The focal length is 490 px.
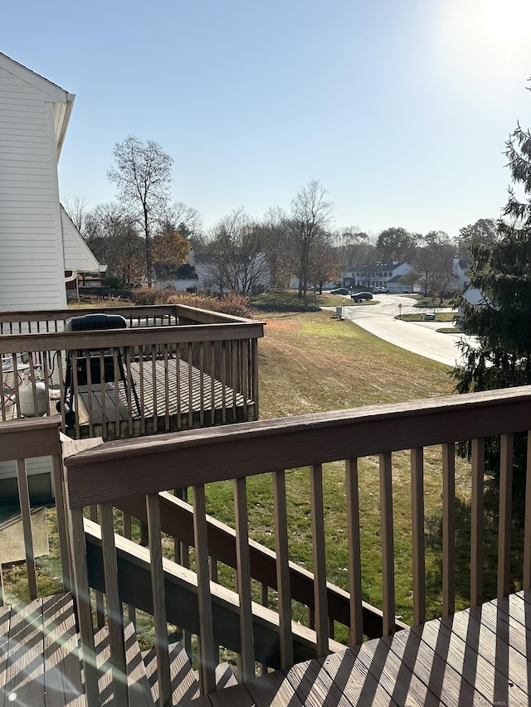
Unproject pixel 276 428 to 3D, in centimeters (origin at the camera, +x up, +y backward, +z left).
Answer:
(-22, -143, -3)

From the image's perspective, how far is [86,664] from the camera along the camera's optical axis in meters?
1.33

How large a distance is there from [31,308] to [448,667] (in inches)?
404

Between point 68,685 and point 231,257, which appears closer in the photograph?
point 68,685

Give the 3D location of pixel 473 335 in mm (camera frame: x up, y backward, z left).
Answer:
(341, -9102, -3882)

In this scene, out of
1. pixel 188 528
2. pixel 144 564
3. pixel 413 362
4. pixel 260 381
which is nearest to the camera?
pixel 144 564

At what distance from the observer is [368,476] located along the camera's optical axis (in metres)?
8.85

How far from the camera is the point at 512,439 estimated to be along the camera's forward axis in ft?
6.09

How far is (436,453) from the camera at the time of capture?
1021 centimetres

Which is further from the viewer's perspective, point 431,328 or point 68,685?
point 431,328

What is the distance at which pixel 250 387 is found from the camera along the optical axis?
652 cm

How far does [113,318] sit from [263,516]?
3410mm

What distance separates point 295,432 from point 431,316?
4046 cm

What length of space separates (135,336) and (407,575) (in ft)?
13.9

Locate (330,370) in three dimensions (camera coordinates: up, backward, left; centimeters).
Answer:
(-62, -1833, -245)

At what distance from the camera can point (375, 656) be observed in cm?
165

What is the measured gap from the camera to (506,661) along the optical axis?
163 cm

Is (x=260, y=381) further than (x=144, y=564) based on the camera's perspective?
Yes

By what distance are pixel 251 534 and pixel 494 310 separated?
19.6 ft

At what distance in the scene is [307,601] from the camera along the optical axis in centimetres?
283

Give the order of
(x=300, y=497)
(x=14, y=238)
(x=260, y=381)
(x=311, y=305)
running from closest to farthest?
1. (x=300, y=497)
2. (x=14, y=238)
3. (x=260, y=381)
4. (x=311, y=305)

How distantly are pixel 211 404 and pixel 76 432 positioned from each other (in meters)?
1.64

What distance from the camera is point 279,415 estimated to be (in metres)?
11.5
